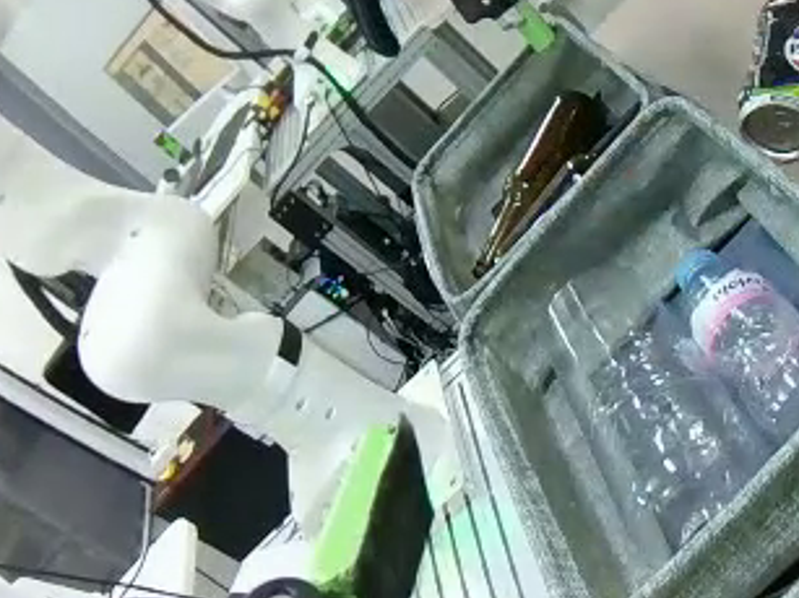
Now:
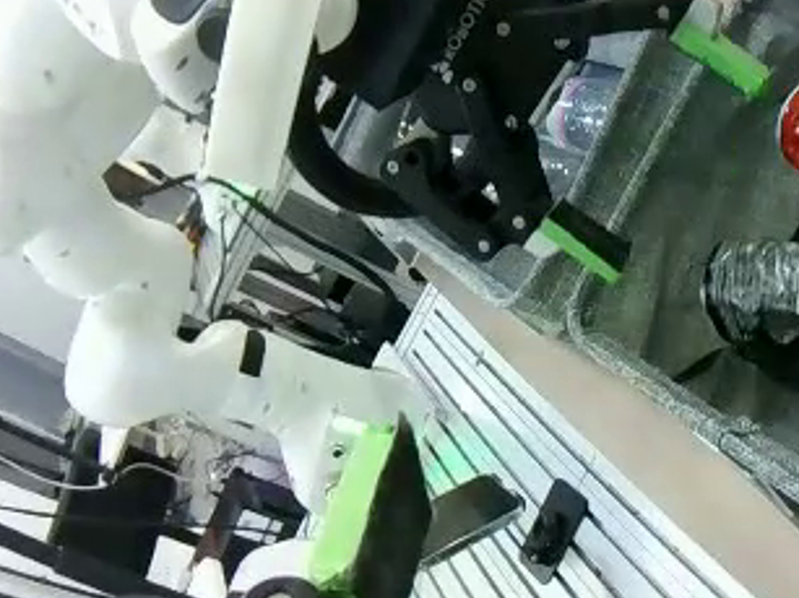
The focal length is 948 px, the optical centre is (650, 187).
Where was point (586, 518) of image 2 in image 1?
out of view
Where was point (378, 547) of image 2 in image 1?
on the gripper
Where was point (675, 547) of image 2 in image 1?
out of view
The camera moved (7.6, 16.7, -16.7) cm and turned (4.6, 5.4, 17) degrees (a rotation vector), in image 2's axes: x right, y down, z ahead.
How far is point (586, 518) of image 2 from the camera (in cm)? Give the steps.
Match in image 1: out of view, so can't triangulate
Estimated depth: about 75.8 cm
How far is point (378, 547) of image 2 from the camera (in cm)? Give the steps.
Match in image 1: it moves with the camera, so can't triangulate
Estimated depth: about 11.5 cm
